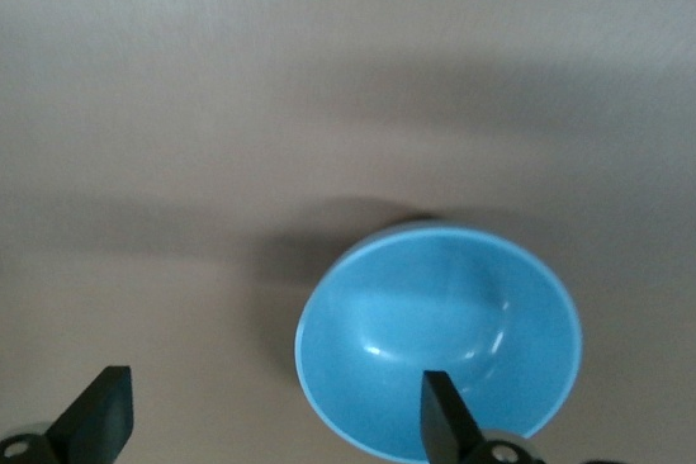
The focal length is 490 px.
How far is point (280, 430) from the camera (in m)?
0.33
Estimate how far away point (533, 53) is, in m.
0.24
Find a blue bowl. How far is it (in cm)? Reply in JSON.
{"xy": [424, 297], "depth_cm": 28.3}
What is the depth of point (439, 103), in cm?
25.1
